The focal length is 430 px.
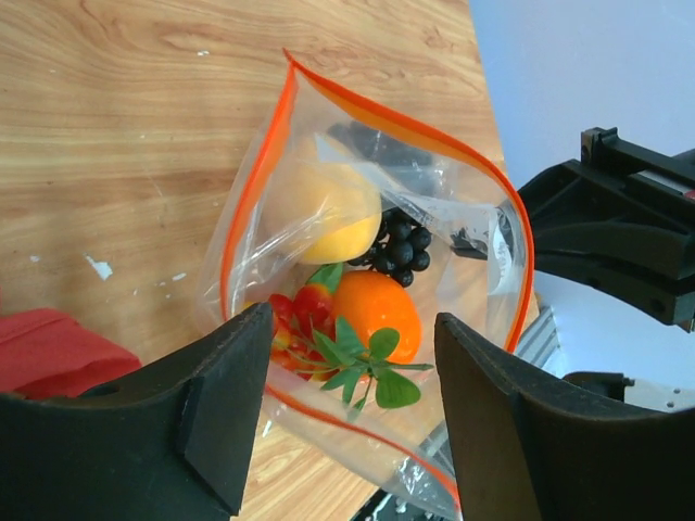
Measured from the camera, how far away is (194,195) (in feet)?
0.863

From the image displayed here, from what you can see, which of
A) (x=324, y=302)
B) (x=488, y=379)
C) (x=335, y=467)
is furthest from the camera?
(x=335, y=467)

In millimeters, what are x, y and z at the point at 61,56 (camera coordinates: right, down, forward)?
(-152, -107, 217)

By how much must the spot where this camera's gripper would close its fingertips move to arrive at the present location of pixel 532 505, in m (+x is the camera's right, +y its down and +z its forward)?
(0.030, 0.021, -0.080)

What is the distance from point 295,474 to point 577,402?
26.2 centimetres

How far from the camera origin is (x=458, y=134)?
570 millimetres

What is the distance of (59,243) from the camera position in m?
0.204

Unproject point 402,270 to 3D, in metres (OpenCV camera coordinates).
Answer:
(0.037, 0.005, 0.327)

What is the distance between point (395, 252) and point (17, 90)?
0.238 meters

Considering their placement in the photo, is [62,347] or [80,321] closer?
[62,347]

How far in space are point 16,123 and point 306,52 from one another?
0.760ft

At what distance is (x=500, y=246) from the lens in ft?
0.665

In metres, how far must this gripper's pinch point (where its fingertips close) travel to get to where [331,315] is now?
0.133

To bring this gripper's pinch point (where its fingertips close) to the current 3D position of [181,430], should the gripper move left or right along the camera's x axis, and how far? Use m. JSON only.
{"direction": "left", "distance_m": 0.030}

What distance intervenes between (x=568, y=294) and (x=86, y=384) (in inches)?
29.54

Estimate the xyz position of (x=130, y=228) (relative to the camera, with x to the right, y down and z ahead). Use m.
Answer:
(-0.123, -0.020, 0.231)

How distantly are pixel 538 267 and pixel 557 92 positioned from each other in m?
0.562

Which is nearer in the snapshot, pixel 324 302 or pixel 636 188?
pixel 636 188

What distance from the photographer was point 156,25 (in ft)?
0.850

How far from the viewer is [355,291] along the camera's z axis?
300 millimetres

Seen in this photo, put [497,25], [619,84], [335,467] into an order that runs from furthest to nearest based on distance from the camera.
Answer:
[497,25] > [619,84] > [335,467]

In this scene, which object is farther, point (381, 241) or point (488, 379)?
point (381, 241)

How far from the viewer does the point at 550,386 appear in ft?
0.269

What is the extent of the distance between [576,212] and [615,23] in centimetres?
56.0

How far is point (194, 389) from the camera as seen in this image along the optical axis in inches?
3.15

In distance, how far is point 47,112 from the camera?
8.19 inches

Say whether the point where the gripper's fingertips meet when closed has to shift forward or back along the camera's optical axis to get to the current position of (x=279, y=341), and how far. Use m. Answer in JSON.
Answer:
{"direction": "forward", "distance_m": 0.100}
